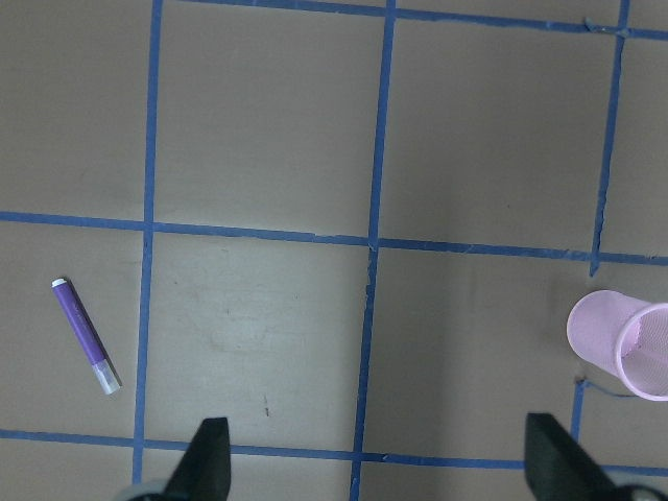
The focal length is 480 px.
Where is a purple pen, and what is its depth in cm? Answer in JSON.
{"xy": [64, 291], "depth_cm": 51.1}
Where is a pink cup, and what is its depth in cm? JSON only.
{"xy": [618, 331], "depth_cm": 43.4}
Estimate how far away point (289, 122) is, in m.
0.51
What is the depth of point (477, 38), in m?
0.50
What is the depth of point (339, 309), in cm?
52.4
